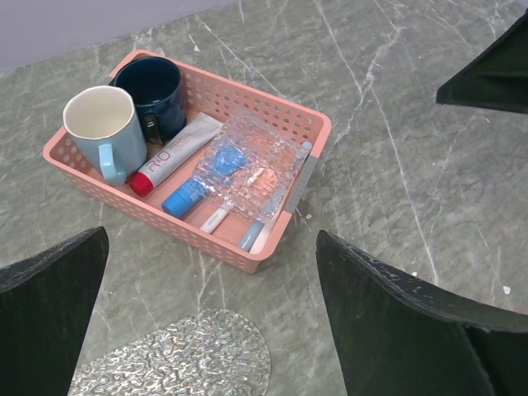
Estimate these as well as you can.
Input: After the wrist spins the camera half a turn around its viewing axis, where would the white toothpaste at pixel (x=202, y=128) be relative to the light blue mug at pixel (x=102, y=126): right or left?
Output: Left.
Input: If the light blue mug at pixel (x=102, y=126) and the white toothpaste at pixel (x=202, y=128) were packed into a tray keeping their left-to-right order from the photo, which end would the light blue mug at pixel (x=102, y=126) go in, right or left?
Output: Left.
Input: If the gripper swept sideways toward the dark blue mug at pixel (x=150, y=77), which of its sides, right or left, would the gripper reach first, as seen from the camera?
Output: Right.
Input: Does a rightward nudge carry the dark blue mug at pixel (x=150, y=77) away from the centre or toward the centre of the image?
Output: Toward the centre.
